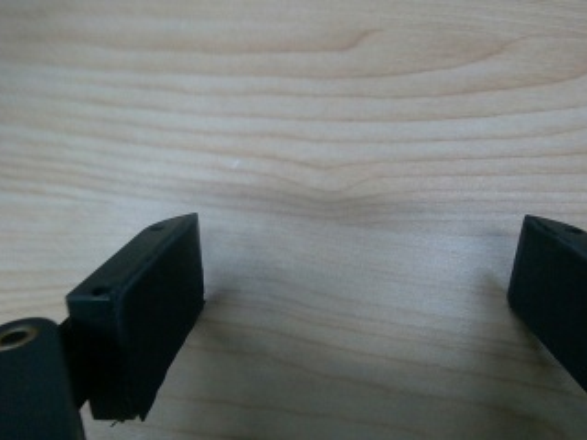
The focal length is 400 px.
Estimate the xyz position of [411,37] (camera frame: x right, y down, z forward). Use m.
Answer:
(0.045, -0.069, 0.147)

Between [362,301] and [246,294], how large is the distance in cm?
3.0

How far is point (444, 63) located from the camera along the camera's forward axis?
140 millimetres

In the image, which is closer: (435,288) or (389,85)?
(435,288)

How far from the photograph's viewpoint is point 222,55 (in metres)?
0.149

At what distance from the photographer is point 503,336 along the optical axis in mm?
94

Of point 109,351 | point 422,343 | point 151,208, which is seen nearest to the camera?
point 109,351

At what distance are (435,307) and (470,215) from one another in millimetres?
30

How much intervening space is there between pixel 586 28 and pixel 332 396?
0.527 feet

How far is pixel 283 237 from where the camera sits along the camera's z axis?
11.2 cm

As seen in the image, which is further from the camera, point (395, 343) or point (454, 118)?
point (454, 118)

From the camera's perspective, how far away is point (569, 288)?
0.069 meters

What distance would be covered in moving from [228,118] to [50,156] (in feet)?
0.191

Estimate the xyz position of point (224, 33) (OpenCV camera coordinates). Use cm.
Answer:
(-2.6, -7.2, 15.5)

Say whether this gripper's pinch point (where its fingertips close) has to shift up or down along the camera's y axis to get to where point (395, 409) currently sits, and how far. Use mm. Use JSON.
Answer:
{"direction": "down", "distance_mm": 37}

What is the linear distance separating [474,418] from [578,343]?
0.103 feet

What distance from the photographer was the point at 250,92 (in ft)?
0.458

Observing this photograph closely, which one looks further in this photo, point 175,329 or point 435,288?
point 435,288

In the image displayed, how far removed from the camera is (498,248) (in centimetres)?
10.5

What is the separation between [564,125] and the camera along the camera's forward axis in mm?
122

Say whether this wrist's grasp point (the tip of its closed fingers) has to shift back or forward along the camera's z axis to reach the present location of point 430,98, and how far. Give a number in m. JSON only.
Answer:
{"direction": "forward", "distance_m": 0.021}

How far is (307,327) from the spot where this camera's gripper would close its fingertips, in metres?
0.027

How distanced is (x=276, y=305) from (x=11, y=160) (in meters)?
0.100

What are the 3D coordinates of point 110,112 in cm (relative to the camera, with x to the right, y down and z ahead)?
(-6.2, -3.7, 14.0)

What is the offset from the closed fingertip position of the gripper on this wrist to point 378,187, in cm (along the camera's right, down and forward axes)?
(1.0, -1.6, 0.6)

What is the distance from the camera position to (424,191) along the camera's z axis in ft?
0.379

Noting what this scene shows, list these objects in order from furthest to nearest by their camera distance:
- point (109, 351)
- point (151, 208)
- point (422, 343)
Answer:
point (151, 208) → point (422, 343) → point (109, 351)
